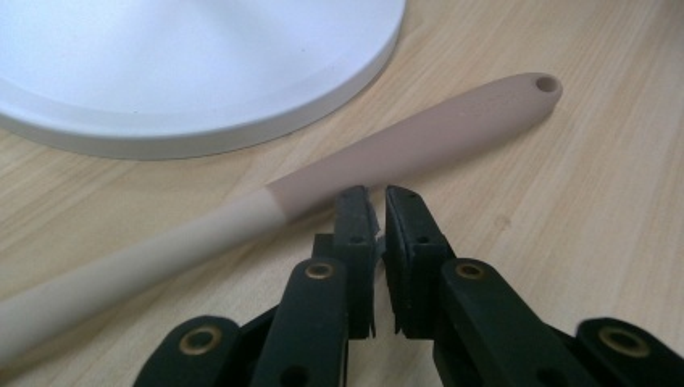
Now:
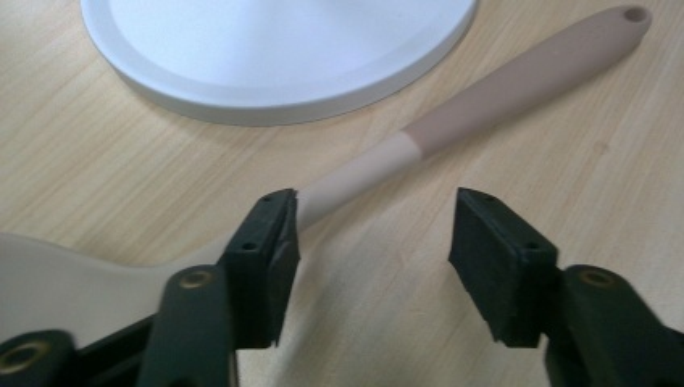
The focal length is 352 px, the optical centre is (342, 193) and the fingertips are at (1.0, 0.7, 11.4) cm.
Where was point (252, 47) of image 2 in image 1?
[123, 64]
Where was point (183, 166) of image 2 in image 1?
out of view
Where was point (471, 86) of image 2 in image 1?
[366, 139]
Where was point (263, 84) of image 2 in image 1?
[122, 109]
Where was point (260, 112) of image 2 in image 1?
[111, 142]
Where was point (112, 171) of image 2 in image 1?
out of view
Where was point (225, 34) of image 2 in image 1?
[94, 45]
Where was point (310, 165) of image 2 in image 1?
[161, 213]
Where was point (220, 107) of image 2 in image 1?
[60, 131]
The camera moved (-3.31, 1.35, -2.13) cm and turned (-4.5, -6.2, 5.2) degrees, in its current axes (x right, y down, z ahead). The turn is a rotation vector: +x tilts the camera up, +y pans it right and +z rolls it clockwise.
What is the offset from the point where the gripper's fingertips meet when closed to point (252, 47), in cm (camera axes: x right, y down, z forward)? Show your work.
In image 1: (123, 64)
Lens distortion: small
With the camera's turn undone = (123, 64) rotated by (4.5, 6.2, -5.2) degrees = (156, 59)
Shift in x = 156 - 252 = -96 px
Pixels from centre = 156 - 342 = -186 px
Depth = (focal length * move right - pixels from centre * move ahead) / shift = (352 * (-3.31) - (-186) * (-2.13)) / (-96) = (-1165.12 - 396.18) / (-96) = -1561.3 / (-96) = 16.3 cm
Right of the camera = (x - centre x) * depth / focal length = (252 - 342) * 16.3 / 352 = -4.2 cm
Down from the camera = (y - centre y) * depth / focal length = (47 - 193) * 16.3 / 352 = -6.8 cm
From the fingertips = (right, down, depth) - fingertips = (-4.2, -6.8, 16.3) - (1.0, 0.7, 11.4) = (-5.2, -7.5, 4.9) cm
Would the fingertips close on that exact spot? no
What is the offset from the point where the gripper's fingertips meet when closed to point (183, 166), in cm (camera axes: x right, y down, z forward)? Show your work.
In image 1: out of view, so can't triangulate
Estimated depth: about 14.4 cm
Right of the camera = (x - centre x) * depth / focal length = (183 - 342) * 14.4 / 352 = -6.5 cm
Down from the camera = (y - centre y) * depth / focal length = (166 - 193) * 14.4 / 352 = -1.1 cm
From the fingertips = (right, down, depth) - fingertips = (-6.5, -1.1, 14.4) - (1.0, 0.7, 11.4) = (-7.5, -1.8, 3.0) cm
Would the fingertips close on that exact spot? no
